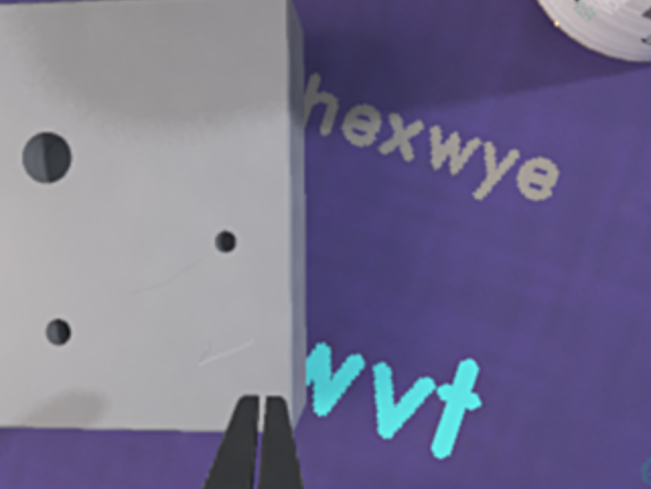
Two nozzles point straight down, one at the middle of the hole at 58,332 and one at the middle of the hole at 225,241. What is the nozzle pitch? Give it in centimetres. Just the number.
4

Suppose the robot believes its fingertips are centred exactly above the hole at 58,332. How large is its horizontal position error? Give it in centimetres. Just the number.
5

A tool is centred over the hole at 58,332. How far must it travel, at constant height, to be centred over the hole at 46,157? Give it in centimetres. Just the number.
3

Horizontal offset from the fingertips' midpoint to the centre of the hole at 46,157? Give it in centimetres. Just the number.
6

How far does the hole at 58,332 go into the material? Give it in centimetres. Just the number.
1

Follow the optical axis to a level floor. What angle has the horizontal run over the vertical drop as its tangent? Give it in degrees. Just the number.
4

